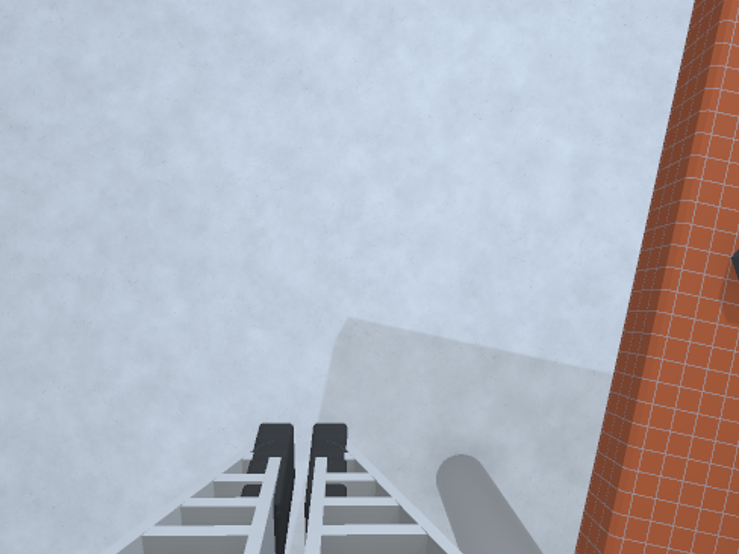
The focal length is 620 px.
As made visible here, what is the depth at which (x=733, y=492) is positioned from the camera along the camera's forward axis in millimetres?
218

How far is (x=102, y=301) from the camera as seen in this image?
109.9 centimetres

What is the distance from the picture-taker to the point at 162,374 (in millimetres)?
1091

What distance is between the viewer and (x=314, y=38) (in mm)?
1120

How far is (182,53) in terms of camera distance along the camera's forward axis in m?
1.120

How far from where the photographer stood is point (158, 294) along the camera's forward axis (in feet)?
3.604

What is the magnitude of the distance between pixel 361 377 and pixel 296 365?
117 millimetres

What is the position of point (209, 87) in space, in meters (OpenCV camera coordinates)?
(-0.282, -0.334, 1.117)

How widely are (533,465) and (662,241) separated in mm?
931

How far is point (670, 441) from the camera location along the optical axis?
0.719 feet

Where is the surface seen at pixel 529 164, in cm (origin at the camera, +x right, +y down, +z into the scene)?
(28.1, -19.7, 110.5)

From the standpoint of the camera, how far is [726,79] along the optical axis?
226mm

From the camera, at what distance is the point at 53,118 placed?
1.116 m

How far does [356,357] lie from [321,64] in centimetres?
52.2

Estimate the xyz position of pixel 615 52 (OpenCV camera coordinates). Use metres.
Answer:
(0.432, -0.394, 1.114)

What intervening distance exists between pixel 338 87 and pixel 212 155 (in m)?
0.252
